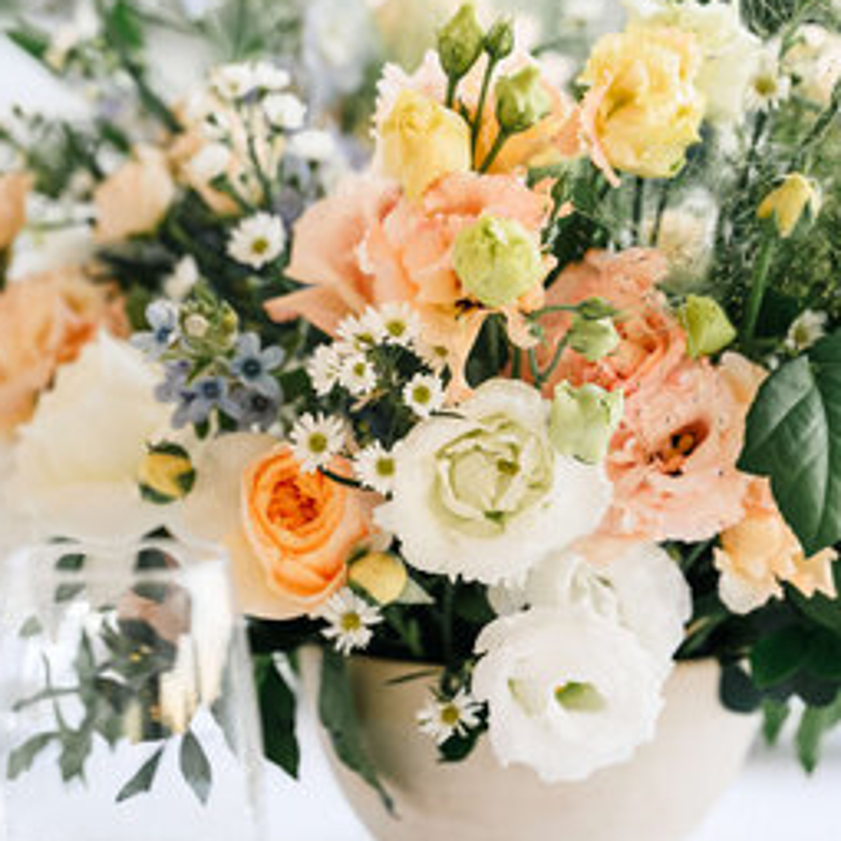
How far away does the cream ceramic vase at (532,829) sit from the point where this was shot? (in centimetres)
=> About 150 cm.
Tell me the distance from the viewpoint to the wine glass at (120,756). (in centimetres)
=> About 127 cm.
